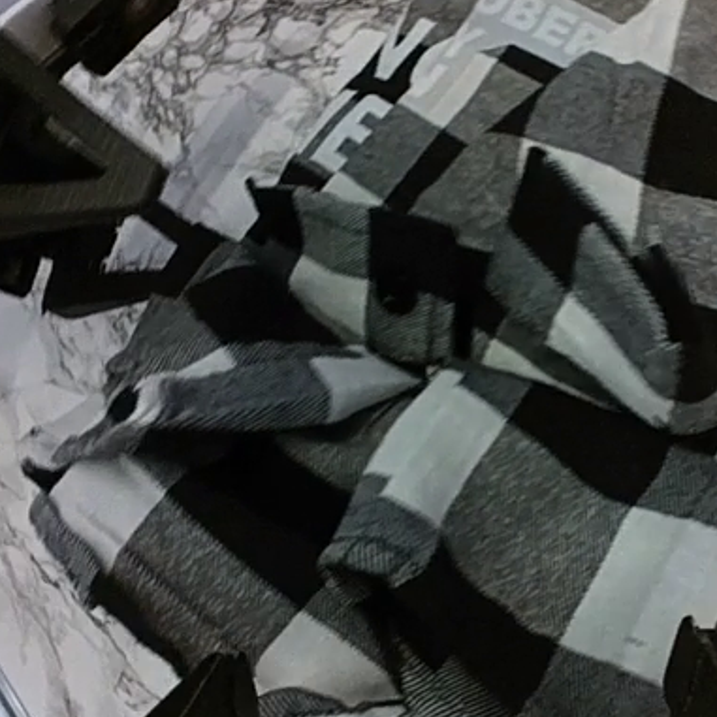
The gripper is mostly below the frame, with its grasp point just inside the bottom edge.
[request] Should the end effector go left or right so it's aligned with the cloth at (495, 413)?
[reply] right
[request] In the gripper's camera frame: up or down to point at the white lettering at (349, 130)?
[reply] up
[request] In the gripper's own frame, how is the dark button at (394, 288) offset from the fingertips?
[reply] Left 1.3 cm / up 2.8 cm / forward 10.6 cm.
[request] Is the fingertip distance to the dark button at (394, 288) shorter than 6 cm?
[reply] No.
